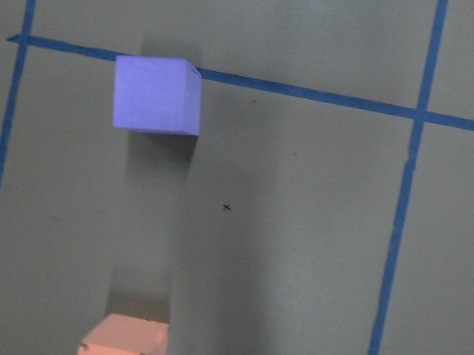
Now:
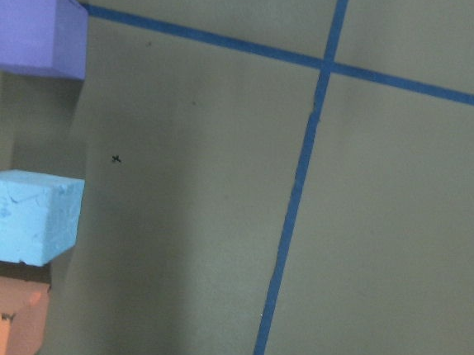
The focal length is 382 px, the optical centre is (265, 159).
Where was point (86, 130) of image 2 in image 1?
[199, 181]
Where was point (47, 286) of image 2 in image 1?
[167, 325]
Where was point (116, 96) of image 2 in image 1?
[226, 150]
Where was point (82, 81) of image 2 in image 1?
[197, 137]
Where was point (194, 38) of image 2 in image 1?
[295, 95]
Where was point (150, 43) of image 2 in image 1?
[255, 101]
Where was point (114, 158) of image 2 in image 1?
[225, 207]
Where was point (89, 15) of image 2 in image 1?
[203, 78]
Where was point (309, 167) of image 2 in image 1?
[406, 212]
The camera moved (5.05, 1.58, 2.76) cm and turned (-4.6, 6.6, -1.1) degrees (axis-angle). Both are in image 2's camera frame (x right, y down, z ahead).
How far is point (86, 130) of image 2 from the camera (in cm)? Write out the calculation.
Match in image 1: (199, 181)
Lens distortion: small
Without the rotation = (199, 181) rotated by (4.6, -6.6, 1.1) degrees = (153, 149)
Parallax in x = 153 - 86 = 67 px
Pixels from centre = 153 - 265 = -112 px
Depth = (focal length × move right - pixels from centre × move ahead) / parallax = (382 × 5.05 - (-112) × 2.76) / 67 = (1929.1 - (-309.12)) / 67 = 2238.22 / 67 = 33.4 cm
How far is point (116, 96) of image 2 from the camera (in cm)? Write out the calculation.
Match in image 1: (226, 150)
Lens distortion: small
Without the rotation = (226, 150) rotated by (4.6, -6.6, 1.1) degrees = (181, 118)
Parallax in x = 181 - 116 = 65 px
Pixels from centre = 181 - 265 = -84 px
Depth = (focal length × move right - pixels from centre × move ahead) / parallax = (382 × 5.05 - (-84) × 2.76) / 65 = (1929.1 - (-231.84)) / 65 = 2160.94 / 65 = 33.2 cm
